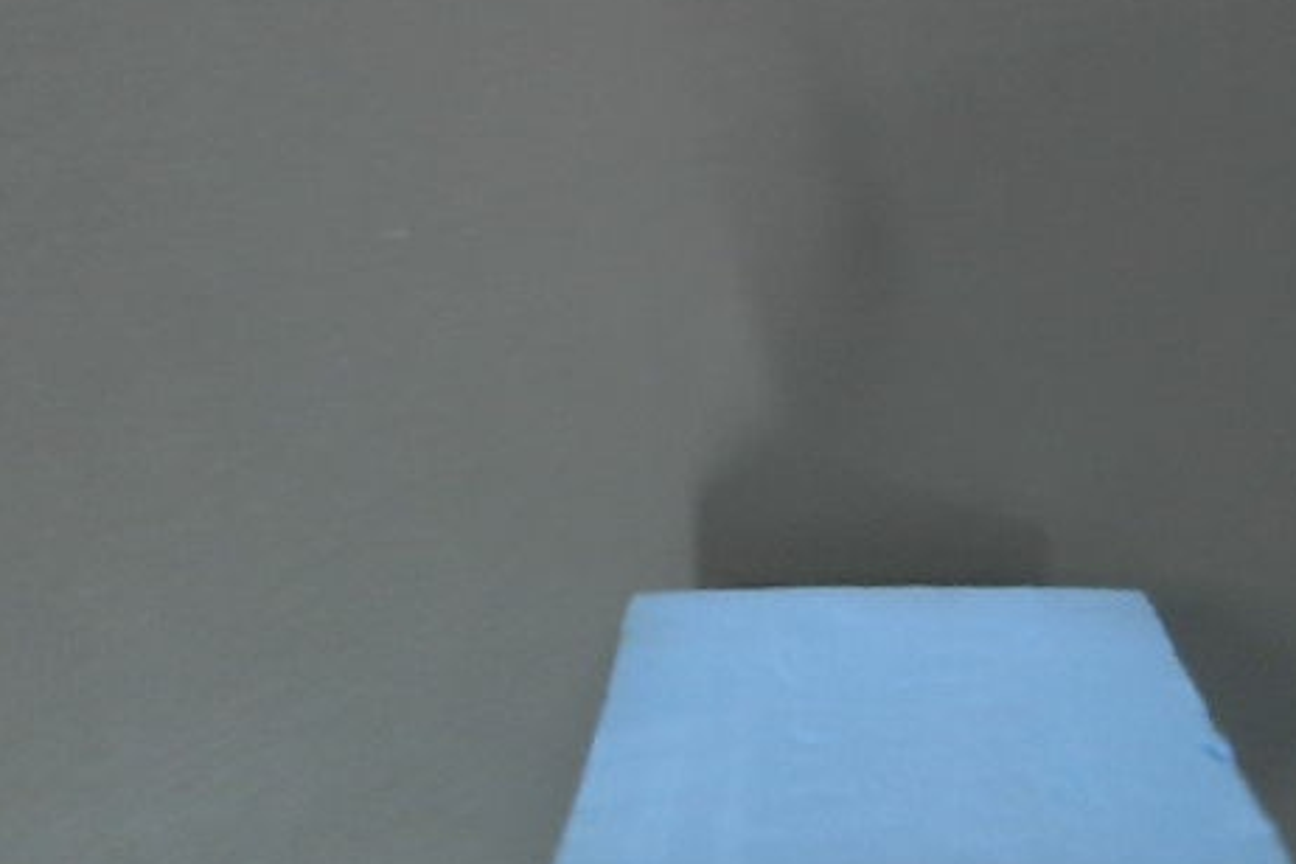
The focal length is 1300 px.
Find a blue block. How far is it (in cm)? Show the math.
Pixel: (831, 753)
Opposite edges: (590, 754), (1230, 754)
Span in pixels = 1230 - 590 = 640 px
Physical span: about 6.1 cm
Depth = focal length * physical span / span in pixels = 1300 * 6.1 / 640 = 12.4 cm
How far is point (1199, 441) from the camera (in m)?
0.170
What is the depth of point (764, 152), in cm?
16.5
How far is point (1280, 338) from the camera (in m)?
0.168
